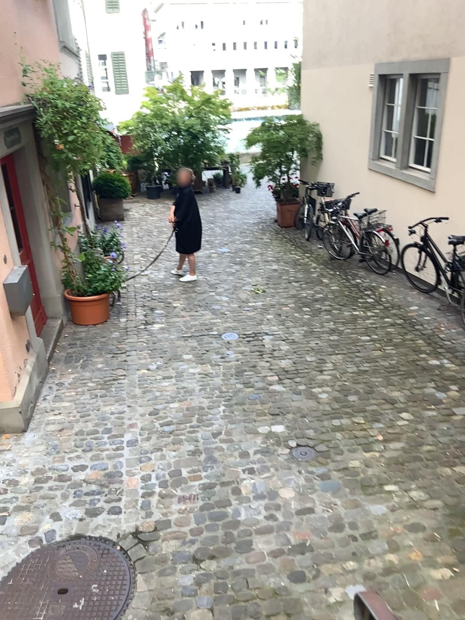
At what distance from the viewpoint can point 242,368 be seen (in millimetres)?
4832

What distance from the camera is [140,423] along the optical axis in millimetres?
3996

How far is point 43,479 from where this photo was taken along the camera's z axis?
342 centimetres

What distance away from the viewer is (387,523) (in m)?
2.96

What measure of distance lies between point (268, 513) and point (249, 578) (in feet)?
1.55

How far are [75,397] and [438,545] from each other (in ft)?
9.70

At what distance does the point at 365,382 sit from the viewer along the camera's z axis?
451cm

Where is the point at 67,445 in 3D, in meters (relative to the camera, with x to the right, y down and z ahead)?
(-1.19, 1.03, 3.75)

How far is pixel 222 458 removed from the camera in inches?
141

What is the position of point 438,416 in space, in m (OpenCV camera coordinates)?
(1.58, 0.87, 3.95)

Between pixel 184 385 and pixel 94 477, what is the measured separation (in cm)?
129

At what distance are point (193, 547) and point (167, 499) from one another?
43 centimetres

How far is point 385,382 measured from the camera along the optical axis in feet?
14.7

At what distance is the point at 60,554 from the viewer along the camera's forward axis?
9.41 feet

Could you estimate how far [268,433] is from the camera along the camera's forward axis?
12.6ft

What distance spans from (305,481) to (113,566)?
1262 millimetres

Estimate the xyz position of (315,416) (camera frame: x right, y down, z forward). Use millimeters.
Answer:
(650, 884, 4027)
